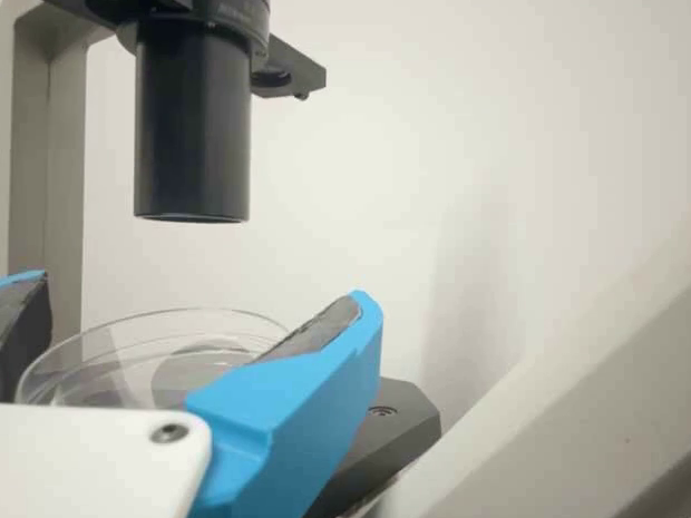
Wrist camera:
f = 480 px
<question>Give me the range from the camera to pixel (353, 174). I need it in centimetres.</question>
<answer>45.2 centimetres</answer>
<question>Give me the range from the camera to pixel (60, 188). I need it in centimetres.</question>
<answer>27.7 centimetres</answer>
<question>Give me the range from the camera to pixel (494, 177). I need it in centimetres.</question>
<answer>38.3 centimetres</answer>
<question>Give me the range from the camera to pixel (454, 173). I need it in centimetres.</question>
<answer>40.0 centimetres</answer>
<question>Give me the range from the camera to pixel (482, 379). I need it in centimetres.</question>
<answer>40.9 centimetres</answer>
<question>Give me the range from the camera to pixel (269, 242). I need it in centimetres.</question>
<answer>51.5 centimetres</answer>
